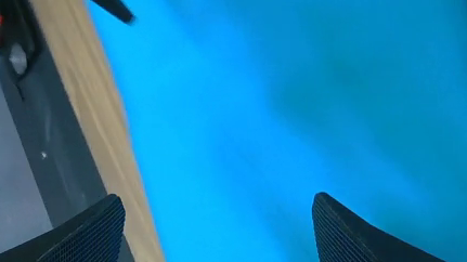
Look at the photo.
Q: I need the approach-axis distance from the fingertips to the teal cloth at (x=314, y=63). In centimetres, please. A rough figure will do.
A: About 8 centimeters along the axis.
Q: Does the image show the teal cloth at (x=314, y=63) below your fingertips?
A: No.
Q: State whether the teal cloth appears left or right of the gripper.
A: Easy: right.
